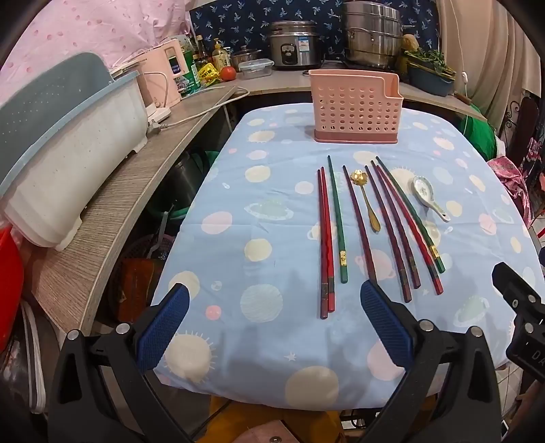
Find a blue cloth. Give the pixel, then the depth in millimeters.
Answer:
(266, 211), 304 millimeters

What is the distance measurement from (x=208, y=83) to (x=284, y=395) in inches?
42.02

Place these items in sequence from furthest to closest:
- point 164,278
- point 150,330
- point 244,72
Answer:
point 244,72 → point 164,278 → point 150,330

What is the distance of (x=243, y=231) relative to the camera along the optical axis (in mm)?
287

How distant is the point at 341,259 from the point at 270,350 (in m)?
0.130

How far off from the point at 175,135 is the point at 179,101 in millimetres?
342

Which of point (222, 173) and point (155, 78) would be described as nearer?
point (222, 173)

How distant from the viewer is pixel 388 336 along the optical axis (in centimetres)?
7.2

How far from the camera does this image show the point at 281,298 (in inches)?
8.68

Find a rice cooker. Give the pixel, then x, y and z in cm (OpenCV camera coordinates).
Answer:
[295,44], at (9.5, -76.5, 66.7)

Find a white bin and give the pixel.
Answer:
[68, 153]

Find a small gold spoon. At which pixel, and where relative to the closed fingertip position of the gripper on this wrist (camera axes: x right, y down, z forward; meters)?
(366, 201), offset (0.139, -0.064, 0.158)

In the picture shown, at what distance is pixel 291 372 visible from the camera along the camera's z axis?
0.166m

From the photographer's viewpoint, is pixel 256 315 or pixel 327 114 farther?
pixel 327 114

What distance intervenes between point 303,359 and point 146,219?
0.620m

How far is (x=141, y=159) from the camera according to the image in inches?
14.08

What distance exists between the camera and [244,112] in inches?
30.03

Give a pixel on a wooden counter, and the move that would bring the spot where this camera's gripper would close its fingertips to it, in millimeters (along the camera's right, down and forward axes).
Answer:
(112, 218), offset (-245, -38, 121)

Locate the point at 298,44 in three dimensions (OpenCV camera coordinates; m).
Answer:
(0.112, -0.768, 0.667)

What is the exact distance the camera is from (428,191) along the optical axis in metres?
0.277

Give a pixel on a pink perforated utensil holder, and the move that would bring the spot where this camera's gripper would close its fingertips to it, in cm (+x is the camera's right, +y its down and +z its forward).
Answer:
[354, 109], offset (15.4, -24.5, 20.4)

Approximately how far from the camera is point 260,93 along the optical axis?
2.038 feet

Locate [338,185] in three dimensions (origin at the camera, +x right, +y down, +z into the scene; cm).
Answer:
(10.3, -5.6, 31.7)
